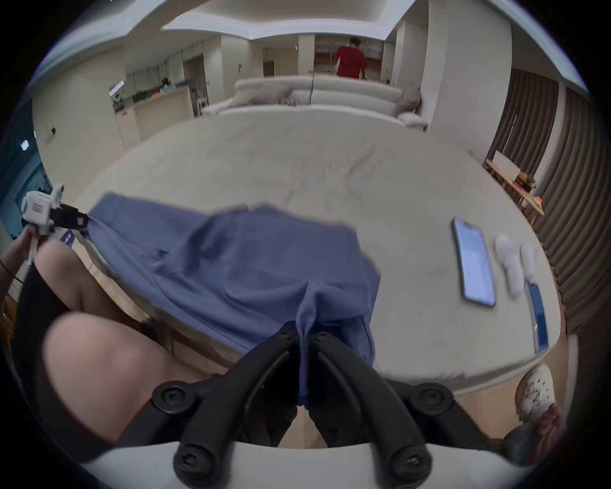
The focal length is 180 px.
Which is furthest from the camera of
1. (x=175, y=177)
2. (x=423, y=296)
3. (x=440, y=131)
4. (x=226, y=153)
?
(x=440, y=131)

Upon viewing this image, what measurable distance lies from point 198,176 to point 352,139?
0.432m

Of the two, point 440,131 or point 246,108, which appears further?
point 246,108

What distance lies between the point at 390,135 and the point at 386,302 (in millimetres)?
668

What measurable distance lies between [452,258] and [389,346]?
174 millimetres

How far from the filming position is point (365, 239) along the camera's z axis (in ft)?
0.751

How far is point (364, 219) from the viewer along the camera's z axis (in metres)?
0.252

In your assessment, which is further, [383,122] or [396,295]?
[383,122]

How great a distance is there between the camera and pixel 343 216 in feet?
0.837

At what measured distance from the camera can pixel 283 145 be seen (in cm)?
42.0

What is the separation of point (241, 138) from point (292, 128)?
6.94 inches

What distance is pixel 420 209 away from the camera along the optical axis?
0.275m

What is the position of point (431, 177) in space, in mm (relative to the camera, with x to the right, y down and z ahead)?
(315, -167, 360)

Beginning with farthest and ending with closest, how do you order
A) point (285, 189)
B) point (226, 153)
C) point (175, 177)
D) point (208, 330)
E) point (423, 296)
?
point (226, 153) > point (175, 177) > point (285, 189) > point (423, 296) > point (208, 330)

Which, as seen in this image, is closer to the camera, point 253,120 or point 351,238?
point 351,238

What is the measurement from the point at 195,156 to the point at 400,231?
0.521 metres

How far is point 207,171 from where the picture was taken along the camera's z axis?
0.339m

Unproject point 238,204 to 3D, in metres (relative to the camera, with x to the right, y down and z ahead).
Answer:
(-0.105, -0.063, 0.267)

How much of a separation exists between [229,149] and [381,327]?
51.1 cm

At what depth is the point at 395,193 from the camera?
299 mm

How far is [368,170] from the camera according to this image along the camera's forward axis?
347mm

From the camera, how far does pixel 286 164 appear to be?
349mm

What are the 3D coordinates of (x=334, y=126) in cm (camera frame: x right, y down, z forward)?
(10.7, -43.0, 56.5)
